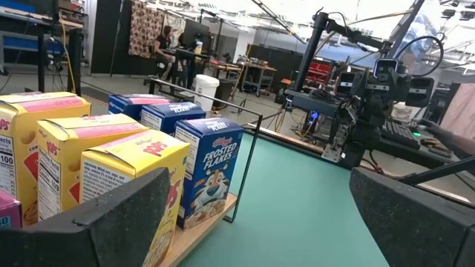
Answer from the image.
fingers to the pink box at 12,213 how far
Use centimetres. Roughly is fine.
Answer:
11
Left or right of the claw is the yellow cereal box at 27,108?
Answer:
left
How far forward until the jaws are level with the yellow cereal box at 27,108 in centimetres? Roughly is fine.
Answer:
9
